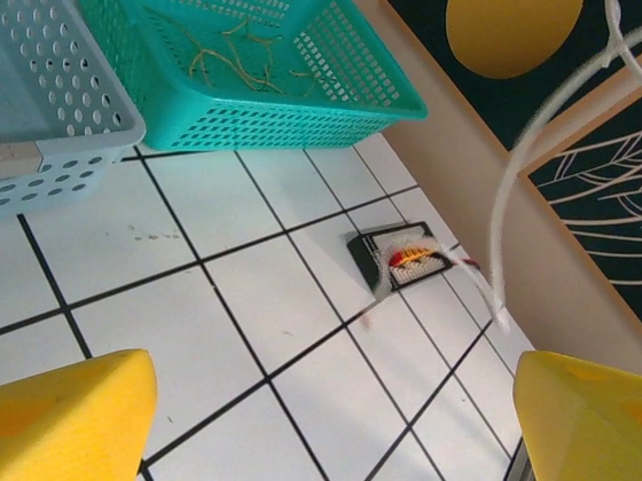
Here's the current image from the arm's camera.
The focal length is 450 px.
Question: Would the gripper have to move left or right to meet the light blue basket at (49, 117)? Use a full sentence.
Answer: From the hand's current position, the light blue basket at (49, 117) is to the left.

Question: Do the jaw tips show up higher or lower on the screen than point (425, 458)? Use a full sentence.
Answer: In the 2D image, the jaw tips appear higher than point (425, 458).

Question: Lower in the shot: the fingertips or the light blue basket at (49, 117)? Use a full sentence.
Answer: In the shot, the fingertips appear lower than the light blue basket at (49, 117).

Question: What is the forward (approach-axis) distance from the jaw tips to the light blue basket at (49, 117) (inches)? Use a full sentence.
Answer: Depth-wise, along the approach, the light blue basket at (49, 117) lies in front of the fingers by 9.6 inches.

